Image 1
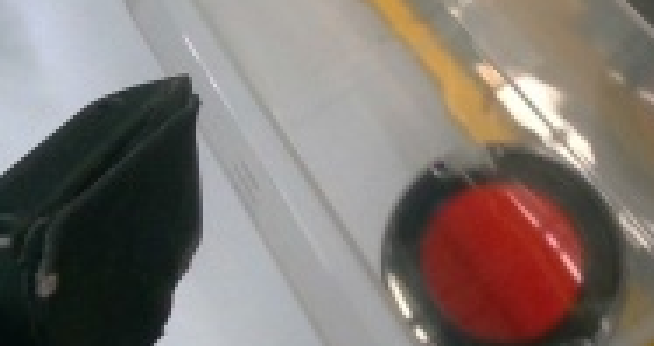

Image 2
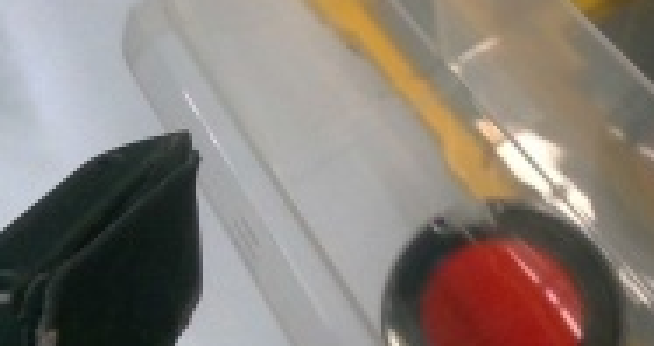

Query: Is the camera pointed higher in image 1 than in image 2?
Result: no
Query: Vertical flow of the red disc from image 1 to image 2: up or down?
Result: down
